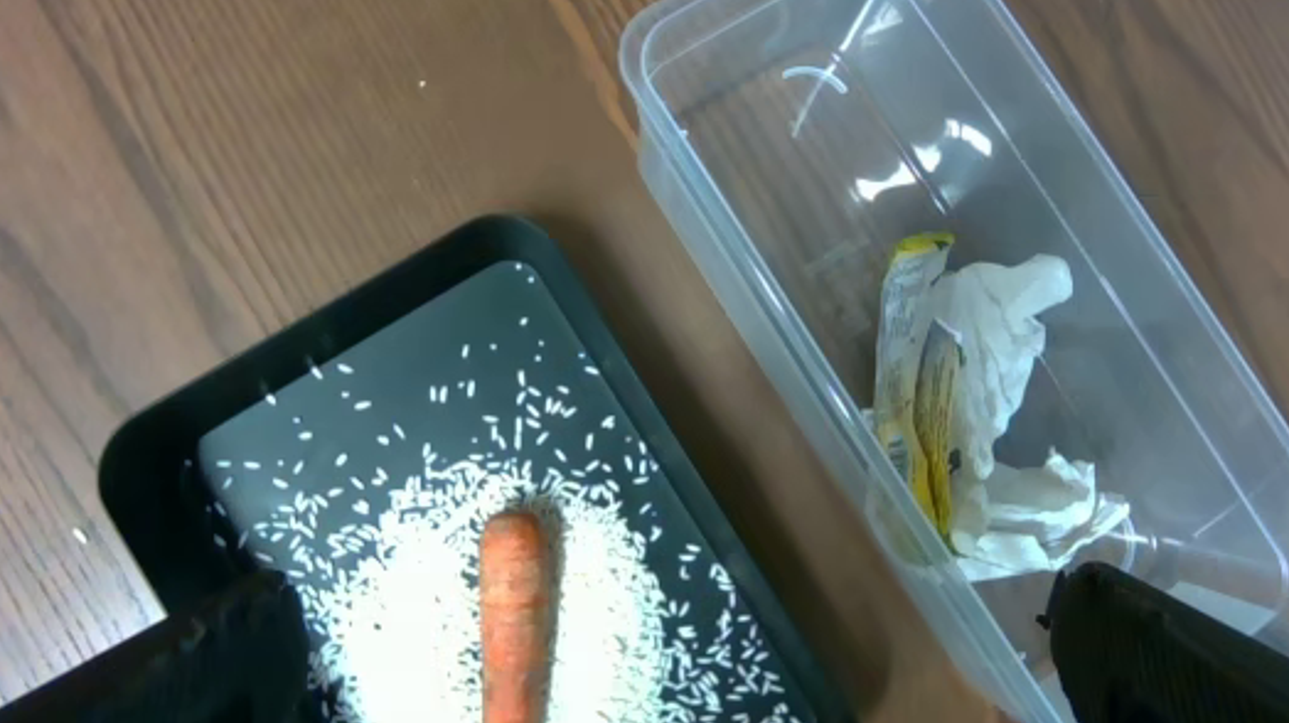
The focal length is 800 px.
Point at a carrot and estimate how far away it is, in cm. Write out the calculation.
Position in the image: (515, 647)
Opposite edges: (480, 640), (549, 640)
Apparent span = 549 - 480 = 69 px
Physical span ≈ 2.7 cm
Depth = focal length × physical span / apparent span = 800 × 2.7 / 69 = 31.3 cm
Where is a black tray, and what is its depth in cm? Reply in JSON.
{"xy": [173, 463], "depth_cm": 31.8}
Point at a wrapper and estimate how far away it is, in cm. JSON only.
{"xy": [926, 387], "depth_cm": 30.0}
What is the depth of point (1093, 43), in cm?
40.4
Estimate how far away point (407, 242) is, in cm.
34.7
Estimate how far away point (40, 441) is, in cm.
31.9
